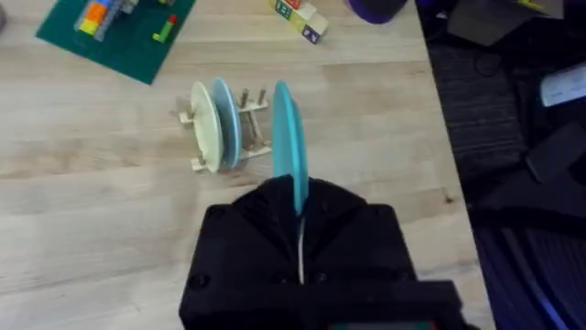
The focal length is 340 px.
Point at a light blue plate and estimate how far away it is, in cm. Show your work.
Location: (222, 97)
Opposite edges: (220, 78), (236, 166)
Size in the image = √((236 − 220)² + (166 − 78)²) = 89 px
Actual size ≈ 10.5 cm
Distance = focal length × actual size ÷ size in the image = 340 × 10.5 ÷ 89 = 40.1 cm
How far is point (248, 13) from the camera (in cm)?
54.3
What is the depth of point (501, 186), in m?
1.01
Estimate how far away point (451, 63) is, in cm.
180.2
